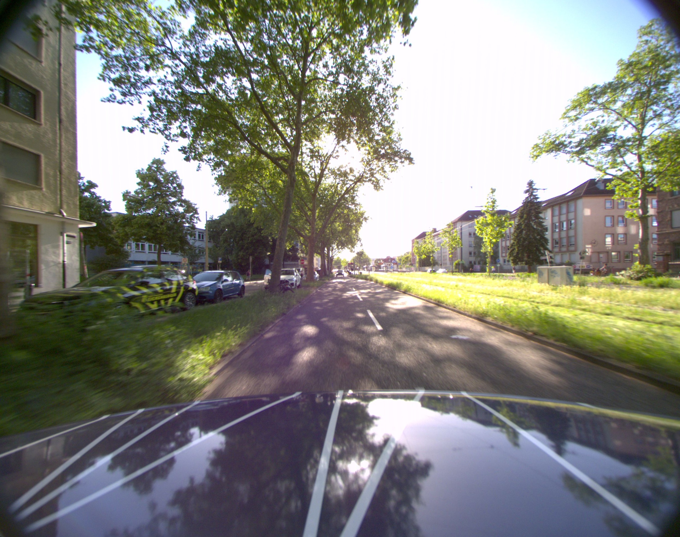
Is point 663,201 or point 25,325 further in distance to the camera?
point 663,201

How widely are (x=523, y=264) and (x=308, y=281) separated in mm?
47825

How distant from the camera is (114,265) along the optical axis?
38.7 m

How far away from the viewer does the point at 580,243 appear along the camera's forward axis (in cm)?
4418

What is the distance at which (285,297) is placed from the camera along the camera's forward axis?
1071 cm

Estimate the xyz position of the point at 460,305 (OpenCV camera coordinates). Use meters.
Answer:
(4.17, 1.19, 8.39)

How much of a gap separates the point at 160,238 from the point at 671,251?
5933 centimetres

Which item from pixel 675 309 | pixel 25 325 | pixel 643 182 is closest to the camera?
pixel 25 325

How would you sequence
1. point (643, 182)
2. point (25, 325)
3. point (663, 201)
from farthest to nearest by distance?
point (663, 201) → point (643, 182) → point (25, 325)

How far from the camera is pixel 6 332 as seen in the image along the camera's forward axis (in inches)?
86.5

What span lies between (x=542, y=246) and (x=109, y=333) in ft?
190

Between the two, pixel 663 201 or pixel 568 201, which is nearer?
pixel 663 201

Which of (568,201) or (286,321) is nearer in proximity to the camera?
(286,321)

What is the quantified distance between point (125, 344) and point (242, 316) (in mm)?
4941

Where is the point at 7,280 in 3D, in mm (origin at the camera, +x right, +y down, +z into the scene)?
(-3148, 84, 2252)

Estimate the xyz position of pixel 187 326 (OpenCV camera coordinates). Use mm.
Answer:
(-3725, 1350, 5800)

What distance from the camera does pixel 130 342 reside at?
2357 millimetres

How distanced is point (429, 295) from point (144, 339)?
424 inches

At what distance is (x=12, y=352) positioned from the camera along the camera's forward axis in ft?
7.31

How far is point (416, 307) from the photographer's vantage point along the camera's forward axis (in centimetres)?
974

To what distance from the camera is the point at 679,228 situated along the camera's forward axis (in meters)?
27.9

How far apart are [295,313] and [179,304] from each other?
3.80m

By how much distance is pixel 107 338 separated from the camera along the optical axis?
281 centimetres
